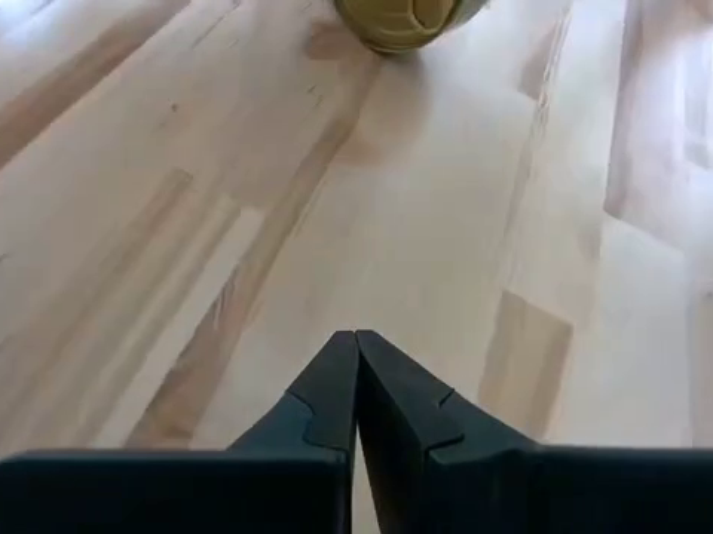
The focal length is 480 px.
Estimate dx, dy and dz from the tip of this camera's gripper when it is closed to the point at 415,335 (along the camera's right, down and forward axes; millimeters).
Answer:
(20, 4, 63)

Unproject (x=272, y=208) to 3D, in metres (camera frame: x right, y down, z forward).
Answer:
(-0.032, -0.022, 0.181)

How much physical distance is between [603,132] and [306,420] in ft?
0.861

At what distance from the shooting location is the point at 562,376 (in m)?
0.183

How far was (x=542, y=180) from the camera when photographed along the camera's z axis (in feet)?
0.768

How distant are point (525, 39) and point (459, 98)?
0.082 m

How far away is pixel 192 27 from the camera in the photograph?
0.216 meters

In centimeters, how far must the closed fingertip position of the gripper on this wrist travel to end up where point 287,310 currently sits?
5.8

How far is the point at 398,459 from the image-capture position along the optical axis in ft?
0.233

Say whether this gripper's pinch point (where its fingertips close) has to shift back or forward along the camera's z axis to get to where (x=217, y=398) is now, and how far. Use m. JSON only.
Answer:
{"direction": "forward", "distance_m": 0.032}

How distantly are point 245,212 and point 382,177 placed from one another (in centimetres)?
6.2

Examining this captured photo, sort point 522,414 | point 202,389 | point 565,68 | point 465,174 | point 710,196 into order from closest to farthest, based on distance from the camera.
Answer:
1. point 202,389
2. point 522,414
3. point 465,174
4. point 710,196
5. point 565,68

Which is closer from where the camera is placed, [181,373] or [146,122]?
[181,373]

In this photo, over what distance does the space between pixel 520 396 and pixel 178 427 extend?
11.6 cm

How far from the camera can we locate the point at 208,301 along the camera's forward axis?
155 millimetres

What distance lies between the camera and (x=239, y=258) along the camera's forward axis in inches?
6.55

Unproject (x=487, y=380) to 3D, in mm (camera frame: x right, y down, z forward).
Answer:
(46, 40, 173)

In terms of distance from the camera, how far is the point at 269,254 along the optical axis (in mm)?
171

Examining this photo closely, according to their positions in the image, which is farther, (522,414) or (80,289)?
(522,414)

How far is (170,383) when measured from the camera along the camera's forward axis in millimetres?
140

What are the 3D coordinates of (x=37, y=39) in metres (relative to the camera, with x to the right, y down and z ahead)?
(-0.131, -0.094, 0.187)

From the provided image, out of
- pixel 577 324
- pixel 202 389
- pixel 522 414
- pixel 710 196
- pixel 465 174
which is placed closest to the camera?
pixel 202 389

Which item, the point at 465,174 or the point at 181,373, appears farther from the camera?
the point at 465,174

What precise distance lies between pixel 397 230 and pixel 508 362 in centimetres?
6.4

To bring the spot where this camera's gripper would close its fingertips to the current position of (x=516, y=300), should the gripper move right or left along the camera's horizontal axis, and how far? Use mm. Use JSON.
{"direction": "right", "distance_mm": 62}

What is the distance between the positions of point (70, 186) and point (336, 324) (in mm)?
105

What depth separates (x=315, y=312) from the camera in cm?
16.5
